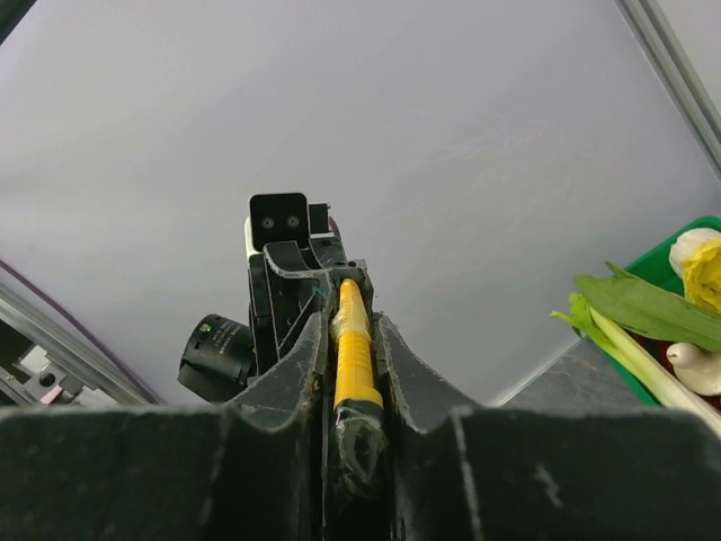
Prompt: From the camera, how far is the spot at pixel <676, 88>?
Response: 679 millimeters

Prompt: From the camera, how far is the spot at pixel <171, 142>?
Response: 662 millimeters

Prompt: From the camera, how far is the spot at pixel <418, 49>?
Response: 645 millimeters

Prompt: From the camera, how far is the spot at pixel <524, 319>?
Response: 810 millimeters

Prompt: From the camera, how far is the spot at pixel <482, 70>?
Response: 662 millimeters

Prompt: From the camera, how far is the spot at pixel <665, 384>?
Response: 516 millimeters

